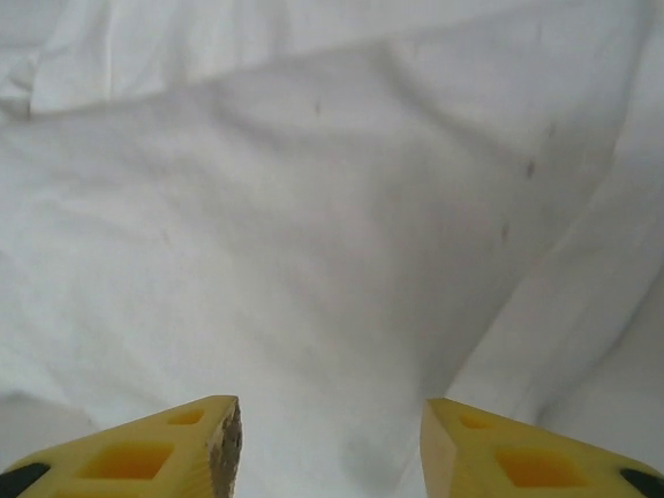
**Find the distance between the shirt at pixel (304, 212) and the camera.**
190 mm

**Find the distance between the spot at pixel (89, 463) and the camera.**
64 mm

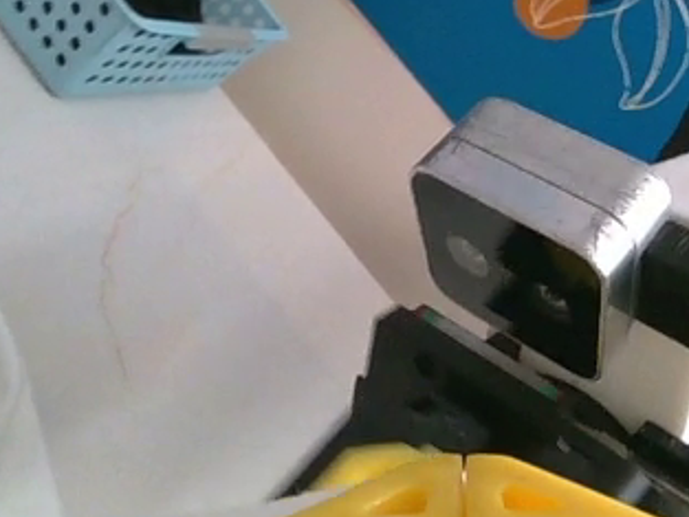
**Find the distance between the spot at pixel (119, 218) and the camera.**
539 mm

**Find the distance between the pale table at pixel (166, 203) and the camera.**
586 mm

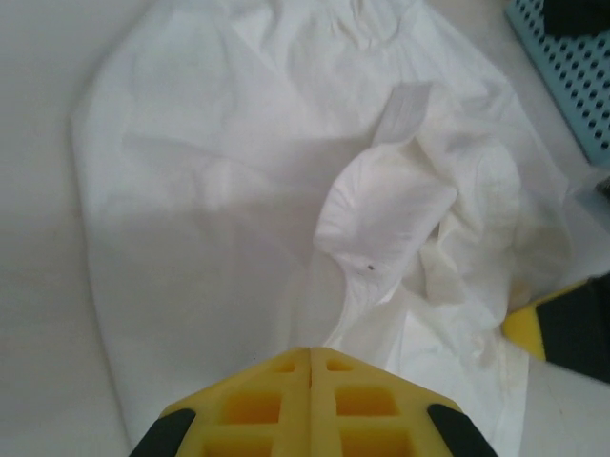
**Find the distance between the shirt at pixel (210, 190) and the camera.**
228 mm

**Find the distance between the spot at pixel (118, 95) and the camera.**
231 mm

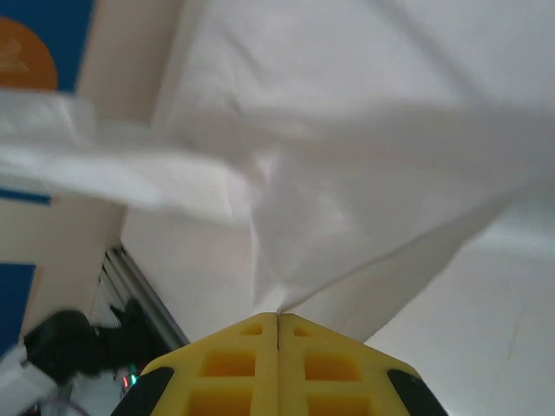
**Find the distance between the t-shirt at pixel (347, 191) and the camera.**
276 mm

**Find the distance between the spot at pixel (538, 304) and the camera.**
174 mm

